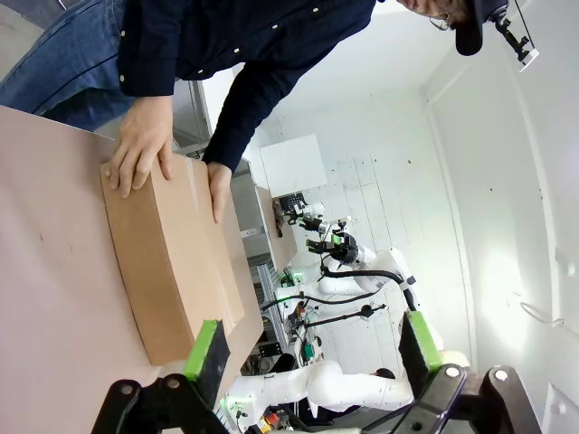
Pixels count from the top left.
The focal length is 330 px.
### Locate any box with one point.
(172,261)

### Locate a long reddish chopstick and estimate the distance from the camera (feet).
This photo doesn't show any long reddish chopstick.

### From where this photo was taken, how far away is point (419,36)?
6.8 feet

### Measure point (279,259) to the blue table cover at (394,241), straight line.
The camera can't see the blue table cover from here.

